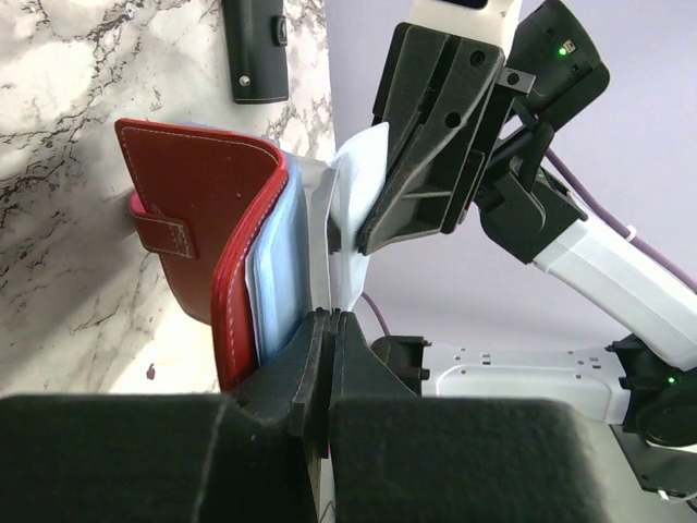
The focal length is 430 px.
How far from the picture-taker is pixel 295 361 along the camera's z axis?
0.316 ft

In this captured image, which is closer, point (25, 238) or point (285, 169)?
point (285, 169)

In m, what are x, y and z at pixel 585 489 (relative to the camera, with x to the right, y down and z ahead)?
(0.016, 0.015, 0.029)

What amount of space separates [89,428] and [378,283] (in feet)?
2.51

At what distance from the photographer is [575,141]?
1.897 feet

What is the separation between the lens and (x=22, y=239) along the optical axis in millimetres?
159

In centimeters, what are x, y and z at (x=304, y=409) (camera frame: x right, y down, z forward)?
(-0.8, 2.4, 7.2)

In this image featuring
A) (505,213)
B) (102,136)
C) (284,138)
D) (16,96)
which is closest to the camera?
(16,96)

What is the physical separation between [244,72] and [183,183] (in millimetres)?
168

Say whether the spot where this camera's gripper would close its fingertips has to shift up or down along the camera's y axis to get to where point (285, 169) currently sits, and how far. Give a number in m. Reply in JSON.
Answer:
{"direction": "up", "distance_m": 0.048}

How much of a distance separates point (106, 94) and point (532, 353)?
427 mm

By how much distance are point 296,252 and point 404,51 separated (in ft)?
0.48

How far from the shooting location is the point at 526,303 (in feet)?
2.46

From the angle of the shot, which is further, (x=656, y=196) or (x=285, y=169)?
(x=656, y=196)

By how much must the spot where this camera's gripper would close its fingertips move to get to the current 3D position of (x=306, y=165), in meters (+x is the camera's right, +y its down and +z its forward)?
(-0.010, -0.055, 0.004)

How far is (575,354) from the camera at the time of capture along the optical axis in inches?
17.08

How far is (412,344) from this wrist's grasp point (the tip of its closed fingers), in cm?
34.0

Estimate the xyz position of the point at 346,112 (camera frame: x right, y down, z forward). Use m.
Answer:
(-0.008, -0.223, 0.616)

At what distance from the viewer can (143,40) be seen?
8.46 inches

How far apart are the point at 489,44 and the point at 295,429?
0.21m

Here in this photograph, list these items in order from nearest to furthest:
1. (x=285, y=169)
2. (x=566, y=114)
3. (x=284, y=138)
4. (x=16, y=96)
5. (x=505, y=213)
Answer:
(x=285, y=169) → (x=16, y=96) → (x=566, y=114) → (x=505, y=213) → (x=284, y=138)

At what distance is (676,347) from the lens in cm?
36.2

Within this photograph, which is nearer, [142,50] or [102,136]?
[102,136]

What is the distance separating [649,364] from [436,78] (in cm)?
35.1

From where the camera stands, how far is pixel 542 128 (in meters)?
0.29

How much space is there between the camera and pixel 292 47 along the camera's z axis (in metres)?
0.42

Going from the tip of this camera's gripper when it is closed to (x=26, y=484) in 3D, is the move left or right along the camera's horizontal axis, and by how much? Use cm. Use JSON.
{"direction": "left", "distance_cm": 1.6}
